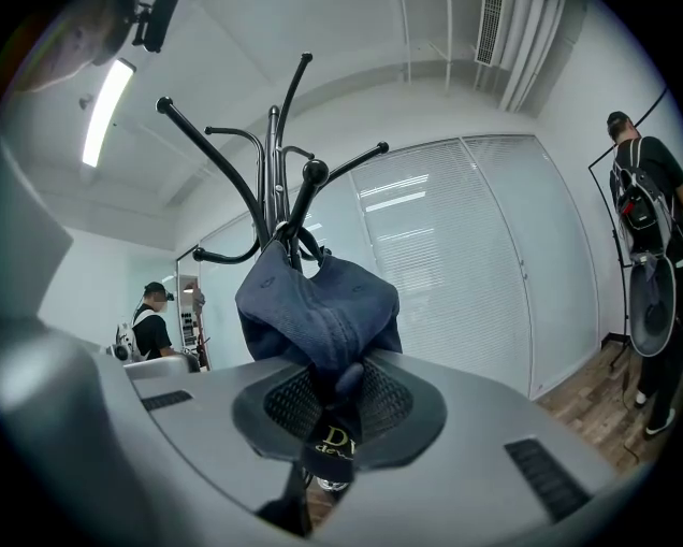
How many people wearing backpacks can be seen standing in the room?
There are two people wearing backpacks.
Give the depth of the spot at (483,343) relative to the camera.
99.0 cm
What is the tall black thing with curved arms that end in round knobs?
A coat rack
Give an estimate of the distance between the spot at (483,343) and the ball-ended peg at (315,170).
158.6 cm
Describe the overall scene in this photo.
This is a fisheye view of an indoor room with white walls, a wood-look floor and glass panels with blinds. A black stand with curved arms is in the middle, behind a dark blue cloth item at the gripper. People in dark clothes with backpacks are on the left and right.
